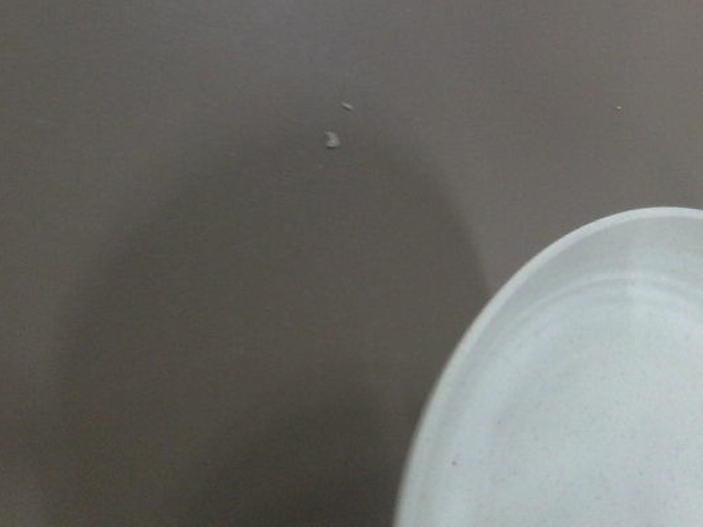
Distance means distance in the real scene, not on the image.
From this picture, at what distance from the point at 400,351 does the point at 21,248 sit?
142 millimetres

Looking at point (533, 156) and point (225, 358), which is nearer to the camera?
point (225, 358)

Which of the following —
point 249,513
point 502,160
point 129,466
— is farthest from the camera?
point 502,160

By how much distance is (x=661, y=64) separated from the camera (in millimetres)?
358

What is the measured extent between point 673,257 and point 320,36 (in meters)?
0.15

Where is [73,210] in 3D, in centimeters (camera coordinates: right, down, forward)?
(-8.4, -1.6, 18.7)

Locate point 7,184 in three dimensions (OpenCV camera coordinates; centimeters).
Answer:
(-9.9, -2.3, 17.7)

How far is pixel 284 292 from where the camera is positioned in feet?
0.73

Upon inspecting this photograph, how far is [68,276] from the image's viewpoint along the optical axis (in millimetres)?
185

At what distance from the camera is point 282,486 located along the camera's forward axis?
8.72 inches

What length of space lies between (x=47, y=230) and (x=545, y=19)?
0.25 metres

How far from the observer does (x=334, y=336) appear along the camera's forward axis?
23.5cm

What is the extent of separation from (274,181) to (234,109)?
0.03m

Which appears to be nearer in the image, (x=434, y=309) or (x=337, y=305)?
(x=337, y=305)

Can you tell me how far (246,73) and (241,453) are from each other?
13.2 centimetres

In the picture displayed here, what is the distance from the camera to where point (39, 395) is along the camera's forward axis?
18.0cm

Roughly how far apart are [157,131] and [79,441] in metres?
0.10

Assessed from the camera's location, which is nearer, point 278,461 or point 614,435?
point 614,435

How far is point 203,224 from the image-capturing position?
8.20 inches

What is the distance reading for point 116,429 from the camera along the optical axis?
192 mm

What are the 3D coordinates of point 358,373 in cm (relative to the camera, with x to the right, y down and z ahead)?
(0.3, 4.2, 24.0)

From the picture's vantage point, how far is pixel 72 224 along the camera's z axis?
186 mm

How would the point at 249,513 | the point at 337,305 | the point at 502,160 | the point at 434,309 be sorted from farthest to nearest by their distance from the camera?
the point at 502,160, the point at 434,309, the point at 337,305, the point at 249,513
